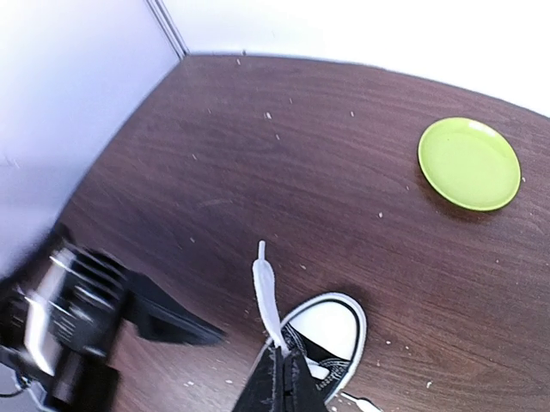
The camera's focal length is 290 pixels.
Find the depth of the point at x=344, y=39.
48.1 centimeters.
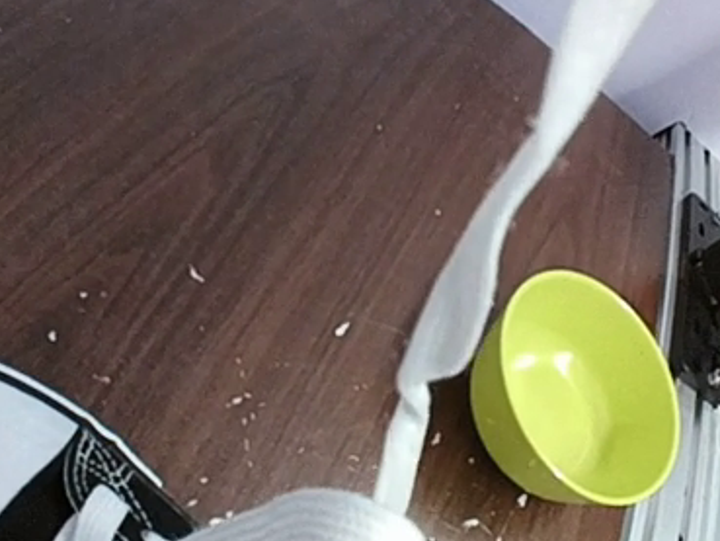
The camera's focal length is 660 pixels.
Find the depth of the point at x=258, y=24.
36.6 centimeters.
